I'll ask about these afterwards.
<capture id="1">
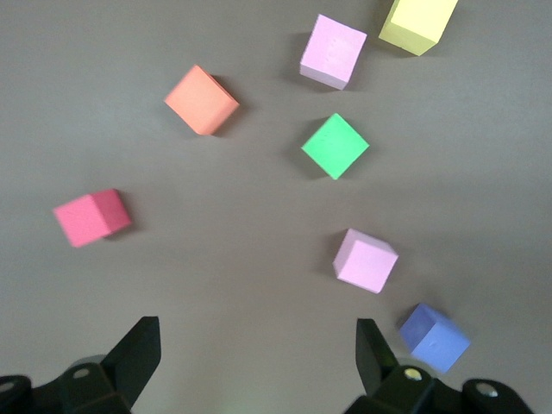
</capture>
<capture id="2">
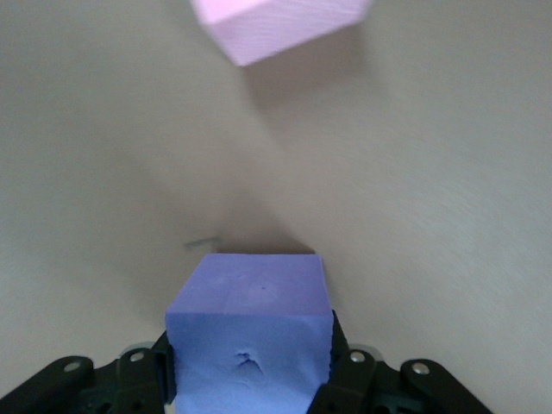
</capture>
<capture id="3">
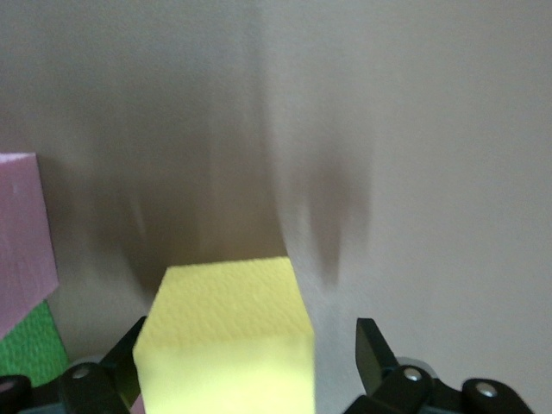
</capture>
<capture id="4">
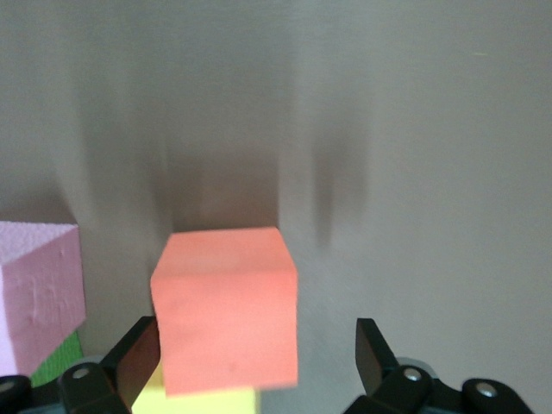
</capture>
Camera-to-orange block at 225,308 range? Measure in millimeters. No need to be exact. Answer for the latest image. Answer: Roughly 140 millimeters from the viewpoint.
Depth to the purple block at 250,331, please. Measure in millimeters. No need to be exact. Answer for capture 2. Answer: 116 millimeters or so.
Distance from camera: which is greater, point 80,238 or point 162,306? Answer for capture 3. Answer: It would be point 80,238.
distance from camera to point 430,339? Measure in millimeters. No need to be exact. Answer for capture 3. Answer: About 191 millimeters.
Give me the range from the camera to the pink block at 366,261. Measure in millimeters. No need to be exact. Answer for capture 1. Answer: Somewhere near 454 millimeters.
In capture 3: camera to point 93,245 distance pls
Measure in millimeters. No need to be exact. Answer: Roughly 155 millimeters.
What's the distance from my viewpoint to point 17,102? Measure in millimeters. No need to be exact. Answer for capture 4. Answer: Close to 180 millimeters.
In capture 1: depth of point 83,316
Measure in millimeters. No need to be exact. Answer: About 558 millimeters from the camera.
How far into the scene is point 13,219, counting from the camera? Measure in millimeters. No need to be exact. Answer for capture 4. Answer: About 197 millimeters.
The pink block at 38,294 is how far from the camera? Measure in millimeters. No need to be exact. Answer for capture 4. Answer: The pink block at 38,294 sits about 166 millimeters away.
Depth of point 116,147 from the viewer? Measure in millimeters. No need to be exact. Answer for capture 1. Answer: Maybe 500 millimeters.
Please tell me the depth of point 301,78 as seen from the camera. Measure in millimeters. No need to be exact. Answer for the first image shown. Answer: Approximately 469 millimeters.
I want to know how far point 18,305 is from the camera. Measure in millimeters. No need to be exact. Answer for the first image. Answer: It's about 560 millimeters away.
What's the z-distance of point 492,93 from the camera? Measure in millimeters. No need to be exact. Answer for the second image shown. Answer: Depth: 155 millimeters.
